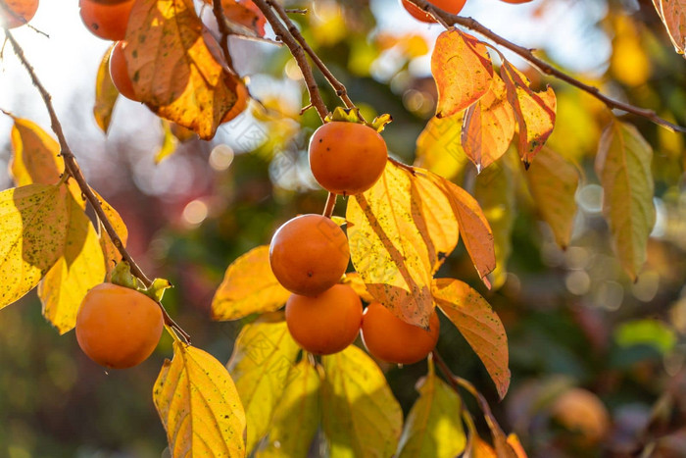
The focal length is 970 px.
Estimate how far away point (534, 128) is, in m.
0.680
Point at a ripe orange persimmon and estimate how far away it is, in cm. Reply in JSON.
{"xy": [118, 326], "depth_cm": 65.5}
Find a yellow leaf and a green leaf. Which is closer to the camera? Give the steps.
Yellow leaf: pixel (399, 240), depth ≈ 70.0 cm
Green leaf: pixel (627, 192), depth ≈ 82.8 cm
Depths: 70.0 < 82.8
Closer: yellow leaf
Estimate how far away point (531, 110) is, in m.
0.682
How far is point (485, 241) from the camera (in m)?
0.687
